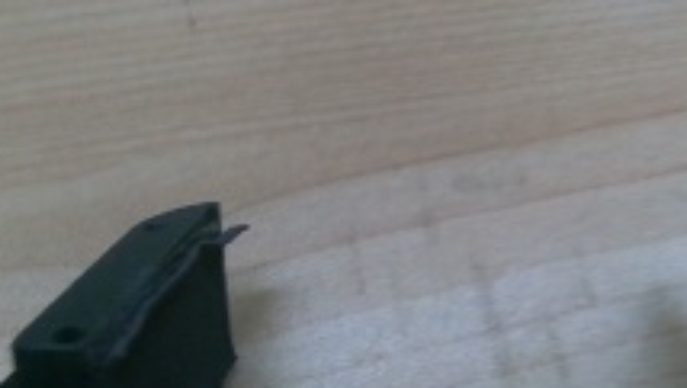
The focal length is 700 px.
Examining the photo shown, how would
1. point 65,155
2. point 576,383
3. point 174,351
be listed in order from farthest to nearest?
point 65,155
point 576,383
point 174,351

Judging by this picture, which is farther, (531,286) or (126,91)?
(126,91)

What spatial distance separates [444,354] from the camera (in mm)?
107

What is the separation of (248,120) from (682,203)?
7.8 cm

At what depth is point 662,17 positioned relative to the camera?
13.4cm

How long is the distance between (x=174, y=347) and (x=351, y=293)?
0.130 ft

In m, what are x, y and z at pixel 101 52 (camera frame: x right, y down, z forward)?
(-0.045, -0.027, 0.136)

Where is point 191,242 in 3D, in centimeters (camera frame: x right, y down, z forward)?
(-1.8, 0.6, 8.7)

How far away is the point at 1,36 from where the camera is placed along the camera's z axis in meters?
0.14

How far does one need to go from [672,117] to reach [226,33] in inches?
3.36

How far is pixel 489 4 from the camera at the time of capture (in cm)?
13.7

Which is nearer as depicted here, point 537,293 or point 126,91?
point 537,293

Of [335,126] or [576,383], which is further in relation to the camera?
[335,126]

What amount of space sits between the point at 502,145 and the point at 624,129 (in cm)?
2.3

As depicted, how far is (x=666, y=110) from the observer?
0.12 metres

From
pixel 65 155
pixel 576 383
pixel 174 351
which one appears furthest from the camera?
pixel 65 155

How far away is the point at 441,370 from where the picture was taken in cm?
10.6

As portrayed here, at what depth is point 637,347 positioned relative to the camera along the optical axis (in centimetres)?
10.6

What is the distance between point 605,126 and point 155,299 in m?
0.09

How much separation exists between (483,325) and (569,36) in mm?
61

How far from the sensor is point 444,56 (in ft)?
0.43

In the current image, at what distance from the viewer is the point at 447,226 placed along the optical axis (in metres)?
0.12

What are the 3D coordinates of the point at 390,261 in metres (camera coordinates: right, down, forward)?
(0.008, 0.011, 0.114)
